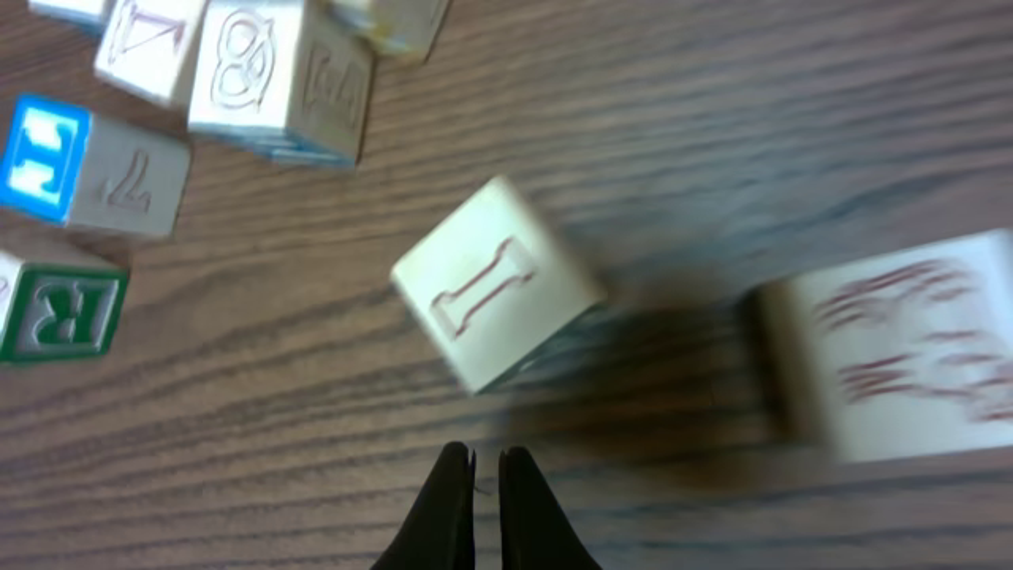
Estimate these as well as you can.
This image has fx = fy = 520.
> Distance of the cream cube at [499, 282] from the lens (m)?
0.095 m
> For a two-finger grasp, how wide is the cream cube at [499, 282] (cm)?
3.0 cm
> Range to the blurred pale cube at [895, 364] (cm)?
7.6 cm
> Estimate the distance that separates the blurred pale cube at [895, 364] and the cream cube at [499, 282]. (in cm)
6.3 cm
